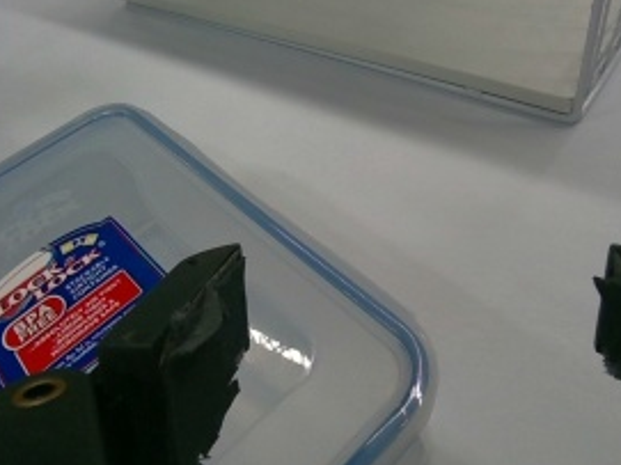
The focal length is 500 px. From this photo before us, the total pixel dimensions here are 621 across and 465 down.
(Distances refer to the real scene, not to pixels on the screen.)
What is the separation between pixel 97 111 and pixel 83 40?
122 mm

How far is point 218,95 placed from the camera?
0.340 metres

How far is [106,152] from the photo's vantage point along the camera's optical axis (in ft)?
1.053

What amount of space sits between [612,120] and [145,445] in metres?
0.258

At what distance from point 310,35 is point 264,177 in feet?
0.390

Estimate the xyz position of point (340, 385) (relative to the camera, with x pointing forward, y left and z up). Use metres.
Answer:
(0.193, -0.012, -0.060)

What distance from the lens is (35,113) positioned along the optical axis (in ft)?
1.237

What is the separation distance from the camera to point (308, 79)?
32.5cm

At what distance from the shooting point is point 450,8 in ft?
1.048

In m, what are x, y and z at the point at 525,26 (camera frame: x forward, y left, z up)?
(0.290, -0.131, 0.125)

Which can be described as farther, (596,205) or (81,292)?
(81,292)

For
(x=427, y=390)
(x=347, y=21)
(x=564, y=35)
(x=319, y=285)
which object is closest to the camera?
(x=427, y=390)

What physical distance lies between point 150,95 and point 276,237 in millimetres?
173

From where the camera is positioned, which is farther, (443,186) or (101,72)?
(101,72)

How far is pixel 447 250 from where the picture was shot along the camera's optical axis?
0.217 metres

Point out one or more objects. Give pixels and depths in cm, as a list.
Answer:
- box (65, 310): 24.9 cm

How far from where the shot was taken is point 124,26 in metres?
0.431

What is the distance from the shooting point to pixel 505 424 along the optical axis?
16.7 centimetres
